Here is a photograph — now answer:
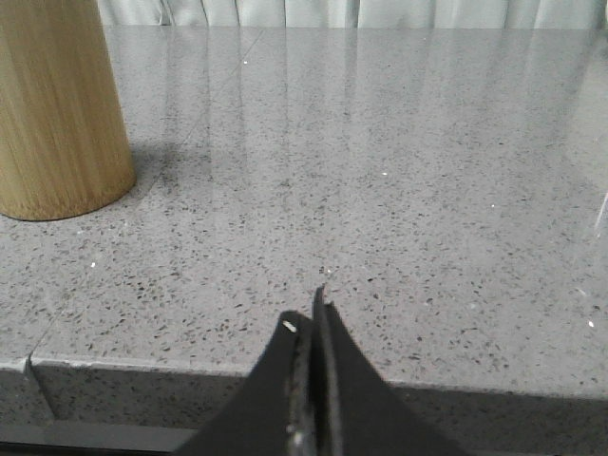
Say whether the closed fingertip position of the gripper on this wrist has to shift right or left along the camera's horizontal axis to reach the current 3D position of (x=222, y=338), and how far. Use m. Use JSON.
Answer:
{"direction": "left", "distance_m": 0.035}

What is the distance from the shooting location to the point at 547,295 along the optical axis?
0.21 metres

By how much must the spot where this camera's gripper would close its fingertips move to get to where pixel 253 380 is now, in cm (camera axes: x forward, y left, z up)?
(-3.5, 1.1, 0.4)

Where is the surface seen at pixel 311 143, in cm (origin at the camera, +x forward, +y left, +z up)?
(35.2, -0.8, 5.5)

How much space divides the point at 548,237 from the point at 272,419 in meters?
0.22

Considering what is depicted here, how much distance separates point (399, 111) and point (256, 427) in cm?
37.2

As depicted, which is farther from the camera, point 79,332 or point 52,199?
point 52,199

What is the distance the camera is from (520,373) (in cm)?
17.5

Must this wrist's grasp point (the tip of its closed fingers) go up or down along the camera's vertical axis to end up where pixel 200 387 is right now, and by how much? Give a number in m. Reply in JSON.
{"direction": "down", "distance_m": 0.033}

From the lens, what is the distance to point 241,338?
7.50 inches

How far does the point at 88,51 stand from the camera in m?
0.24

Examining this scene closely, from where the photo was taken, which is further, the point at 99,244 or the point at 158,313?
the point at 99,244

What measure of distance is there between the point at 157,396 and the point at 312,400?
0.11 m

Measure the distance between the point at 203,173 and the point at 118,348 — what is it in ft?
0.49

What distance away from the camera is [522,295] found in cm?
21.1

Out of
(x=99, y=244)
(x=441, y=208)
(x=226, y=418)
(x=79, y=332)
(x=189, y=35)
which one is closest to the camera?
(x=226, y=418)

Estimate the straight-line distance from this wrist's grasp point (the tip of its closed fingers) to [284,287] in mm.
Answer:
101

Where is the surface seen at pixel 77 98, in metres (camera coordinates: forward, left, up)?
(0.242, 0.114, 0.061)

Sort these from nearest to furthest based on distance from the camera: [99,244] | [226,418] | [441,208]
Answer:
[226,418]
[99,244]
[441,208]

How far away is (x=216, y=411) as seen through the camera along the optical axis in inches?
7.34

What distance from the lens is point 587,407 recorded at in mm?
169

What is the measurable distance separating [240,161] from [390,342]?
0.18 meters

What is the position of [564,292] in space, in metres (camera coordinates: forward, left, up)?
(0.213, -0.119, -0.034)

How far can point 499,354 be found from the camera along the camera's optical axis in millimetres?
183

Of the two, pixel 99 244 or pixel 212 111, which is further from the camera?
pixel 212 111

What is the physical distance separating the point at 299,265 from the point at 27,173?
5.98 inches

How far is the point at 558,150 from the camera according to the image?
1.110ft
